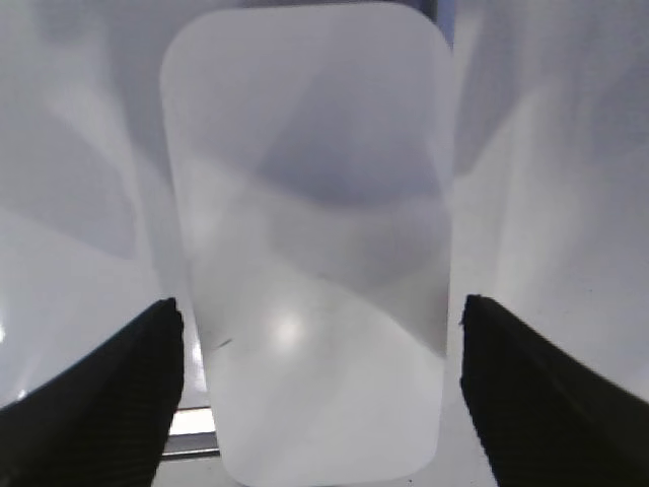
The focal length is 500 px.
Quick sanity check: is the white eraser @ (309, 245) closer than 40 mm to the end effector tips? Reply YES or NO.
YES

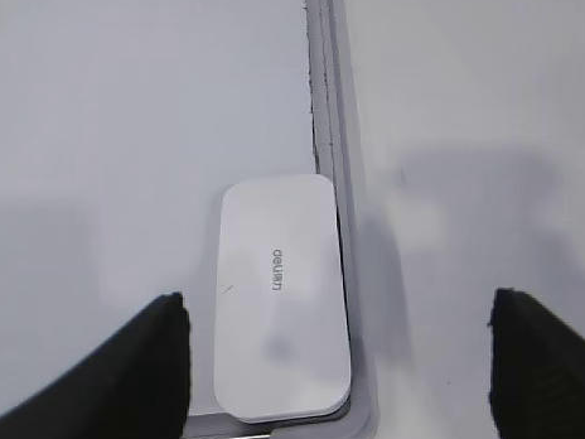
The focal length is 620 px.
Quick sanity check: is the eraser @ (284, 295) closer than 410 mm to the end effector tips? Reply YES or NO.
YES

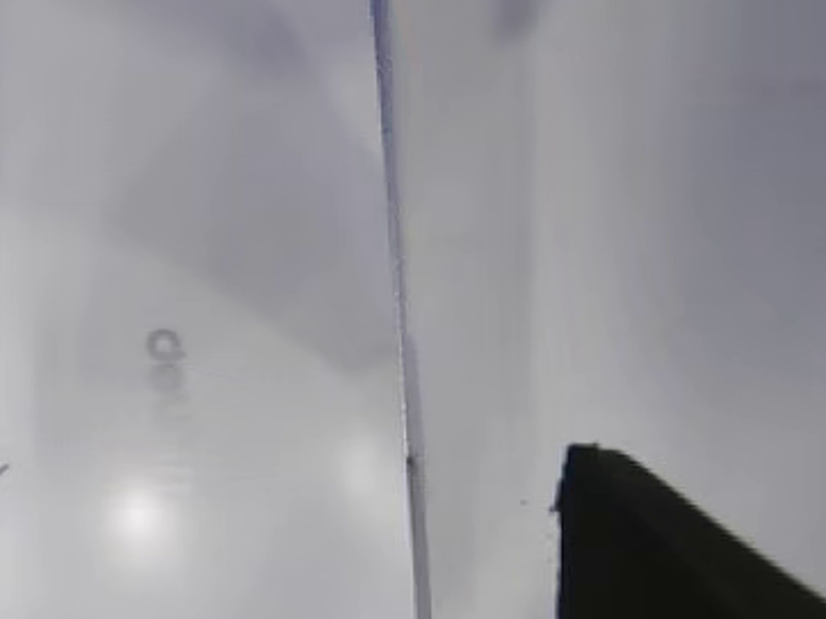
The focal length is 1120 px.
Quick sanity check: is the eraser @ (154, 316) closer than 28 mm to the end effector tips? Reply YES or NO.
NO

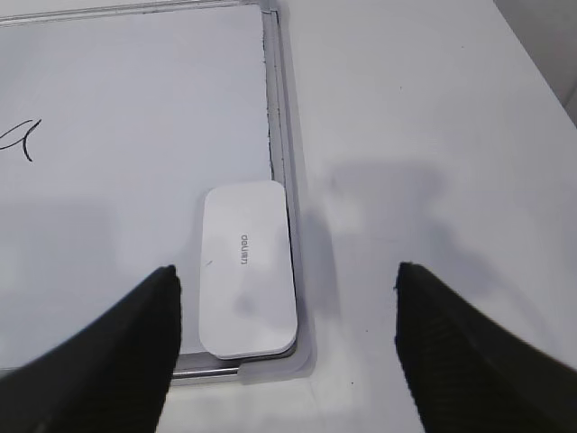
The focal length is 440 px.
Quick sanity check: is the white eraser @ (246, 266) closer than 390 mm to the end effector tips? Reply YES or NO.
YES

